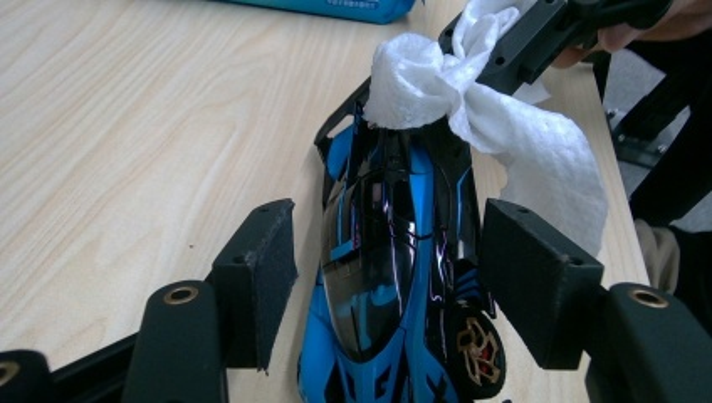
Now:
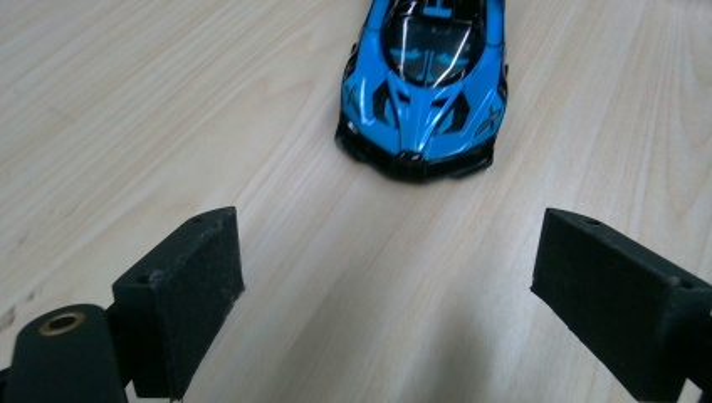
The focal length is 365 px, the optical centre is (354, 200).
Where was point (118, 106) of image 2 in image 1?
out of view
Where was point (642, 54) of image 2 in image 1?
hidden
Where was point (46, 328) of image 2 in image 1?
on the gripper
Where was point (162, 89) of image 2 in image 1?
out of view
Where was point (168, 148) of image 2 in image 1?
out of view
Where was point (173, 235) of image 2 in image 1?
on the gripper
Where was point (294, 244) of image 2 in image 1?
out of view
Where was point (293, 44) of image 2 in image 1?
[75, 260]
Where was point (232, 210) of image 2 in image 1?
on the gripper
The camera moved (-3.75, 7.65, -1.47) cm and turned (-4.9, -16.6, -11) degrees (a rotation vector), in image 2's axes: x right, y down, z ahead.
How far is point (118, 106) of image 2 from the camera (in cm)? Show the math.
Match in image 1: out of view, so can't triangulate
Depth ≈ 17.7 cm
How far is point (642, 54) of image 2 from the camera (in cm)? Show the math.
Match in image 1: hidden, so can't triangulate
Depth ≈ 18.4 cm
